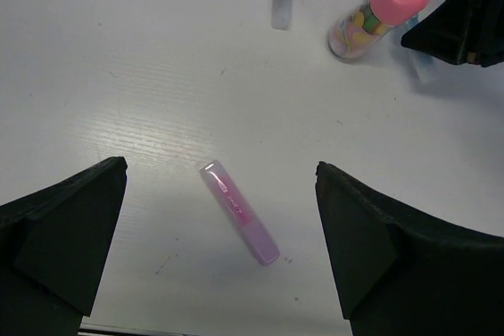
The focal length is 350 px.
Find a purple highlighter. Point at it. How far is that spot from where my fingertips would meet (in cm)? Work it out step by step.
Where the fingertips would meet: pixel (218, 168), depth ≈ 14.9 cm
Purple highlighter: pixel (261, 245), depth ≈ 34.9 cm
Ahead = object depth - fingertip depth = 34.9 - 14.9 = 20.0 cm
Right of the fingertips ≈ 3.5 cm
Down from the fingertips ≈ 10.0 cm
Distance = √(ahead² + right² + down²) = √(20.0² + 3.5² + 10.0²) = 22.6 cm
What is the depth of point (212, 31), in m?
0.389
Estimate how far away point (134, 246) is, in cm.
34.5
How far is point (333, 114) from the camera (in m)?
0.395
